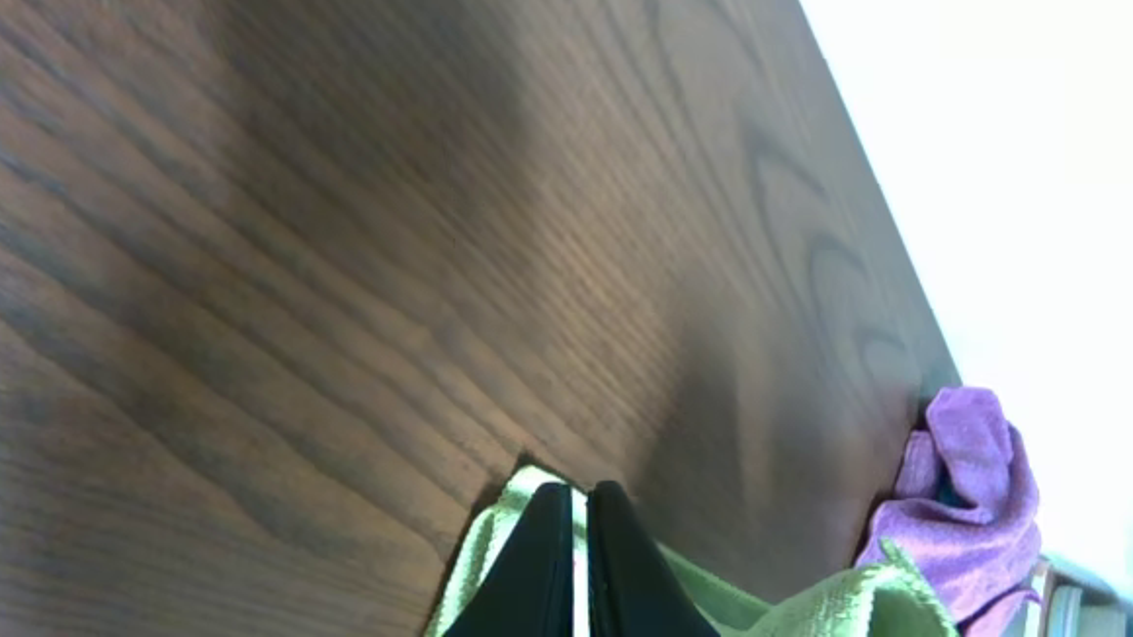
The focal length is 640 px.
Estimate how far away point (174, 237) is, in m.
0.15
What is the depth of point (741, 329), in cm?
33.4
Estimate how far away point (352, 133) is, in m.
0.18
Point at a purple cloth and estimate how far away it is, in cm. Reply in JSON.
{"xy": [958, 516], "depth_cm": 48.4}
